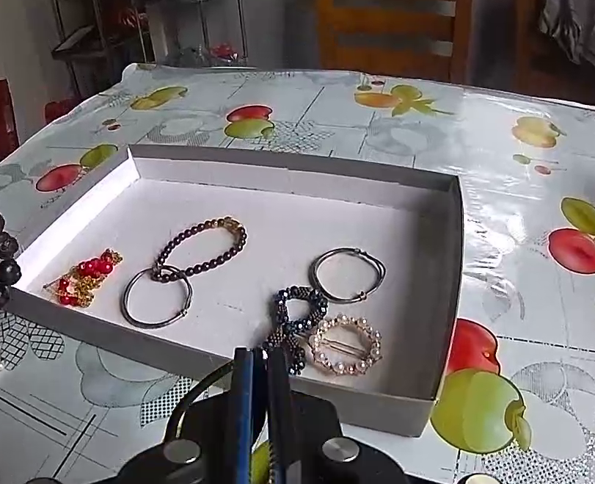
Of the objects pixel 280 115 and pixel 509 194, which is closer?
pixel 509 194

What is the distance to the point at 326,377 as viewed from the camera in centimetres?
23.3

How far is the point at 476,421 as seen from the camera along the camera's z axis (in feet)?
0.684

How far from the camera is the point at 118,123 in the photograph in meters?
0.542

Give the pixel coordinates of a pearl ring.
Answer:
(345, 346)

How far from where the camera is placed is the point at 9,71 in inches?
77.50

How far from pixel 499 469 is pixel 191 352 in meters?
0.165

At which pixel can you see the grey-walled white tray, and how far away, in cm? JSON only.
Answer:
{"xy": [298, 162], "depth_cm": 35.6}

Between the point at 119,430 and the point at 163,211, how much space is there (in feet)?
0.657

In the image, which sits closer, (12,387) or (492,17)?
(12,387)

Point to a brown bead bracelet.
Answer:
[199,243]

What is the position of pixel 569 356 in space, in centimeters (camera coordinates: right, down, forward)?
(16.8, 6.8, 23.4)

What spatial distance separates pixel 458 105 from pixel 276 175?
0.291 meters

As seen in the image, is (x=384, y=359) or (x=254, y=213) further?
(x=254, y=213)

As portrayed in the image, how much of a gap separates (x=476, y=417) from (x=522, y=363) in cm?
4.9

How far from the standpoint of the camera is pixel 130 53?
8.029ft

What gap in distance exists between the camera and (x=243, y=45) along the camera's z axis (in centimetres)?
132.2

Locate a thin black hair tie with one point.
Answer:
(188, 397)

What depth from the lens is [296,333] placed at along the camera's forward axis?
0.845ft

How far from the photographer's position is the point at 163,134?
497 millimetres

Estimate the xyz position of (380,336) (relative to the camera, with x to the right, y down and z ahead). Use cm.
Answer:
(4.6, 5.2, 24.5)
